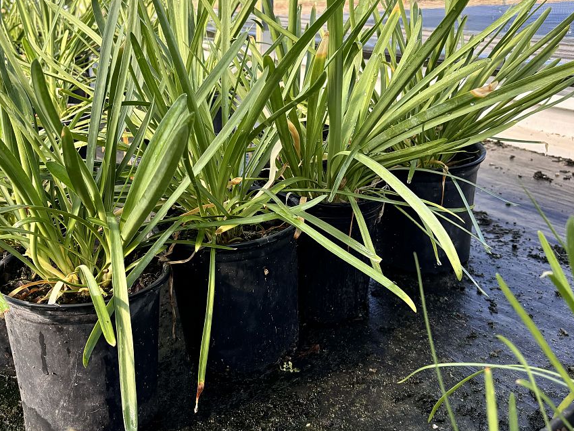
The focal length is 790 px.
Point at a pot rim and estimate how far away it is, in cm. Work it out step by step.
Location: (84, 305)
Edge pixels: (9, 304), (169, 278)
Apparent span = √((169 − 9)² + (304 − 278)²) = 162 px
True span ≈ 16.6 cm
Depth = focal length × true span / apparent span = 790 × 16.6 / 162 = 81.0 cm
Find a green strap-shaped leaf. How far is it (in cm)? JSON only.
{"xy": [123, 329], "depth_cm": 73.0}
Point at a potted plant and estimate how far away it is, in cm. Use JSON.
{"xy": [230, 180], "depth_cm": 92.7}
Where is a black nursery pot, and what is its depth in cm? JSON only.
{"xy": [66, 371], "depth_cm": 82.5}
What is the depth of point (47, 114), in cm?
75.5
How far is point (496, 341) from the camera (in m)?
1.013
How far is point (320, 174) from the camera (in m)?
1.006
